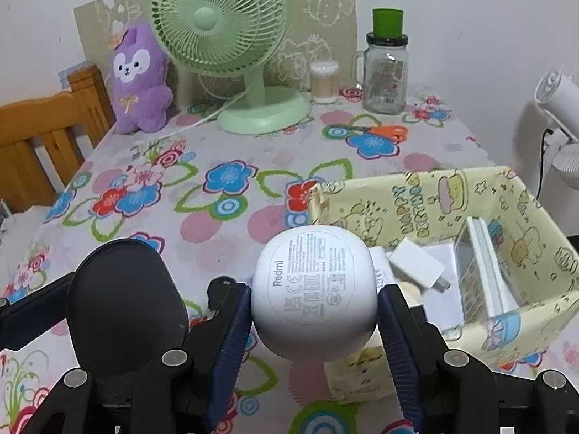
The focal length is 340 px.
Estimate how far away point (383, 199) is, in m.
0.29
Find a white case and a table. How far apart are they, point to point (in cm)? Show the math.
White case: pixel (314, 295), depth ~ 11.0 cm
Table: pixel (262, 182), depth ~ 44.9 cm
Offset across the image ~ 9.3 cm
Depth offset = 44.9 - 11.0 = 33.9 cm
Straight-line distance = sqrt(offset across the image**2 + depth offset**2) = sqrt(9.3**2 + 33.9**2) = 35.2 cm
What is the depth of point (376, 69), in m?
0.54
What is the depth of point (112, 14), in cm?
52.9
